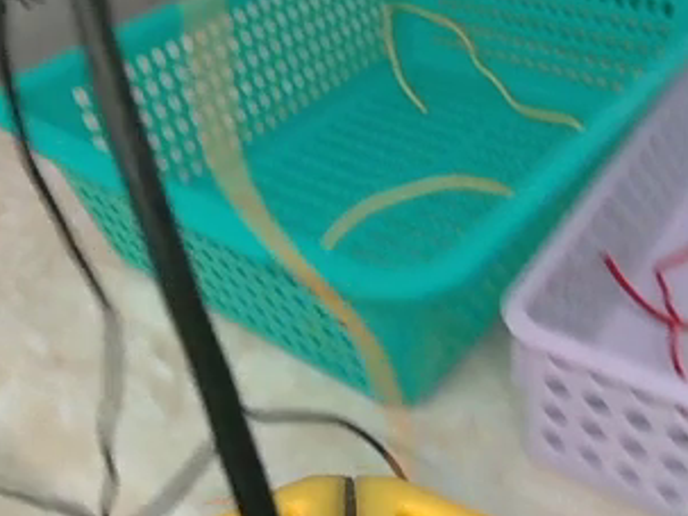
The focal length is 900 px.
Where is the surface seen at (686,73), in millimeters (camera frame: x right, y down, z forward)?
(165, -89, 424)

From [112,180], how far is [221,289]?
0.254ft

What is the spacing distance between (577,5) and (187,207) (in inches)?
13.01

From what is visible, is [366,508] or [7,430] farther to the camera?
[7,430]

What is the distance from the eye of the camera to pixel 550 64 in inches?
22.76

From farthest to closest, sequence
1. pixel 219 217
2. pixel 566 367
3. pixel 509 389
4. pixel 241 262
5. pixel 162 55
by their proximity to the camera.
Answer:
pixel 162 55 → pixel 509 389 → pixel 241 262 → pixel 219 217 → pixel 566 367

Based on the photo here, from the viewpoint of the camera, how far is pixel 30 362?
16.80 inches

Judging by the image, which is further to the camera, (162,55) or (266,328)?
(162,55)

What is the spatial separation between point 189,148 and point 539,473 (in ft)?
0.875

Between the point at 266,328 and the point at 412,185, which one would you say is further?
the point at 412,185

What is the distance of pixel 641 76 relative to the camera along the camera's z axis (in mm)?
390

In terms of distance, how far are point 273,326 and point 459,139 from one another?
0.209 m

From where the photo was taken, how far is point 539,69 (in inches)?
23.03

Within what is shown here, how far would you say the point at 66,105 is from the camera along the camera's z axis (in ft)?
1.452

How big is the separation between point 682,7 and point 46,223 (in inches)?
15.38

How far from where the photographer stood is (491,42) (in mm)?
600

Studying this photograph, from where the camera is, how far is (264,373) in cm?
41.1

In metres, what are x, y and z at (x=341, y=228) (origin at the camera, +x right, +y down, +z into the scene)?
(-0.001, -0.017, 0.487)

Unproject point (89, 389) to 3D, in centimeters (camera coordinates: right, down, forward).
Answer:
(-11.5, 5.9, 41.1)

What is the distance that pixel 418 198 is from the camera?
50.4 cm

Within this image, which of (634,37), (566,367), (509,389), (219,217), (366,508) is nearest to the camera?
(366,508)

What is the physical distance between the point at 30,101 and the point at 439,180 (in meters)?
0.226

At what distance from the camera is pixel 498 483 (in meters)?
0.357
